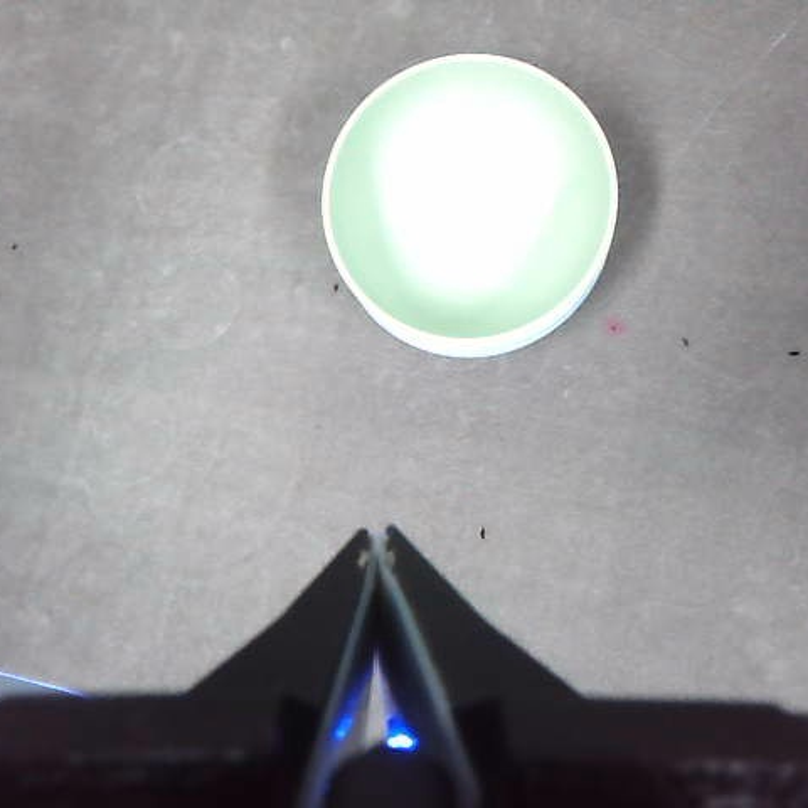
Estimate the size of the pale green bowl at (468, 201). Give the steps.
Physical size ~ 14.2 cm
Opposite edges: (469, 54), (469, 356)
Apparent size = 356 - 54 = 302 px
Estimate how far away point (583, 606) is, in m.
0.397
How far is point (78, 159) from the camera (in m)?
0.492
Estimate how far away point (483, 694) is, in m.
0.079
